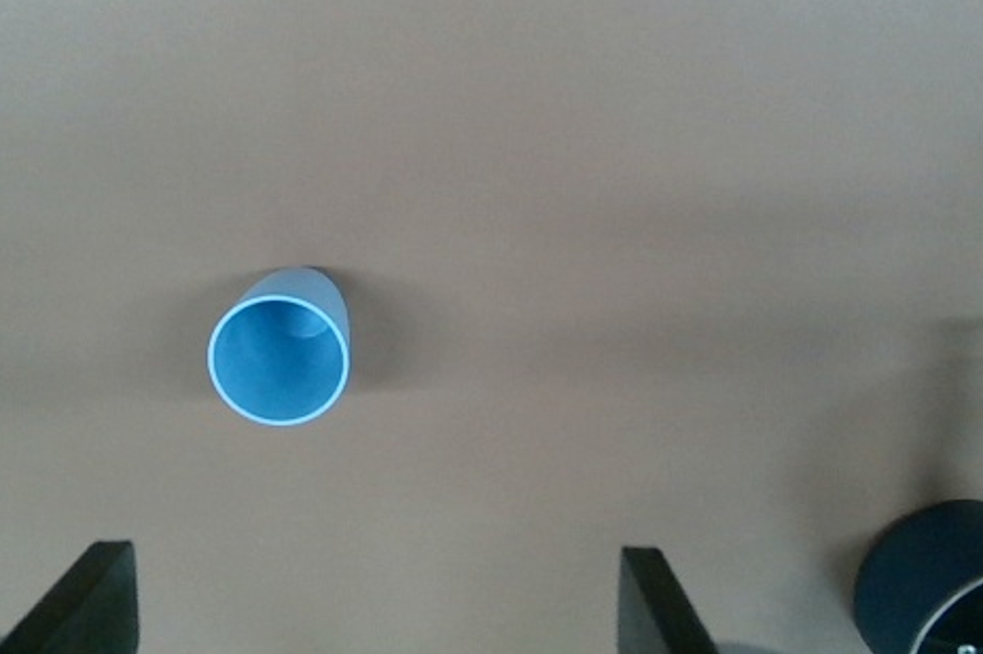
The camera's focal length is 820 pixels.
Question: Which direction and how far sideways to align the fingertips with the blue cup seen at (280, 343)? In millimetres, please. Format: JSON Count right as positive.
Answer: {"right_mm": -92}

Question: How far forward until the jaws are level with the blue cup seen at (280, 343)? In millimetres, please. Format: JSON
Answer: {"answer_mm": 384}

